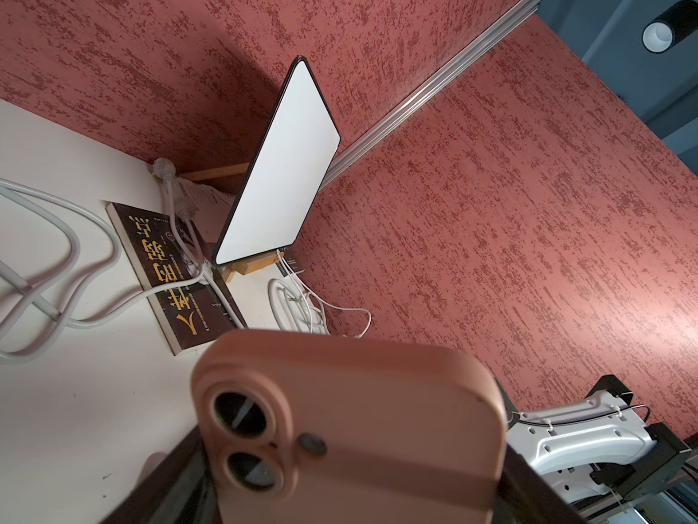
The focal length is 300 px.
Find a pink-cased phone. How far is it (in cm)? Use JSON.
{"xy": [349, 430], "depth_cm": 6.3}
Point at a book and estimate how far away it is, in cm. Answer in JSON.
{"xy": [192, 316], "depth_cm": 39.3}
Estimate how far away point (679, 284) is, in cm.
68.1
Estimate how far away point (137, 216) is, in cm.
41.3
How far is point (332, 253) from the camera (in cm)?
91.0
